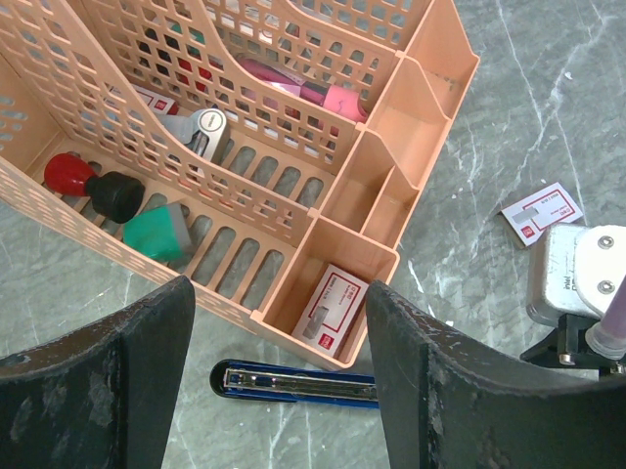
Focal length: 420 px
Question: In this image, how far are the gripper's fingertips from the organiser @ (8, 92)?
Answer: Approximately 11.9 inches.

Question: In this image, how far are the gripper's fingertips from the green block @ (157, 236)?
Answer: Approximately 8.8 inches.

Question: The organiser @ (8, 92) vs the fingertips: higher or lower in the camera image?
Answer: Higher.

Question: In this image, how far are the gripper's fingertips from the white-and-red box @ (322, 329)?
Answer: Approximately 7.7 inches.

